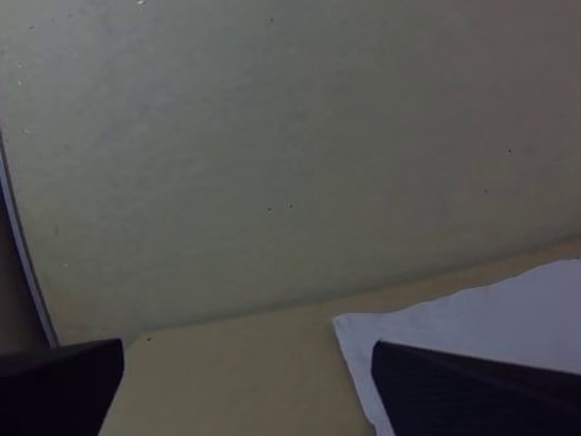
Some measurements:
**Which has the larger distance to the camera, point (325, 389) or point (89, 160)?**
point (89, 160)

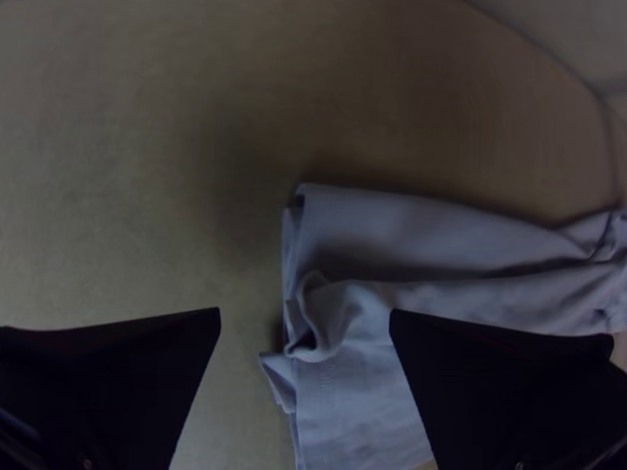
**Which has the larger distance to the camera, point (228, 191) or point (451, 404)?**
point (228, 191)

